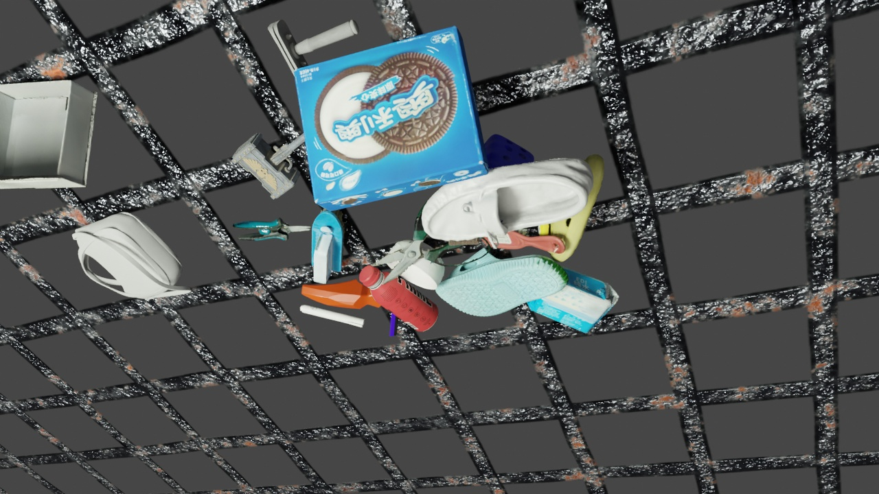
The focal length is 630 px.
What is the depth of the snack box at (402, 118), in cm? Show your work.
Edges: (305, 144), (475, 103)
Actual size ≈ 23.9 cm
Size in pixels = √((475 − 305)² + (144 − 103)²) = 175 px
Depth = focal length × actual size ÷ size in pixels = 630 × 23.9 ÷ 175 = 86.0 cm
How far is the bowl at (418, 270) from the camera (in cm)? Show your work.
Edges: (391, 247), (442, 280)
Actual size ≈ 10.5 cm
Size in pixels = √((442 − 391)² + (280 − 247)²) = 61 px
Depth = focal length × actual size ÷ size in pixels = 630 × 10.5 ÷ 61 = 108.4 cm
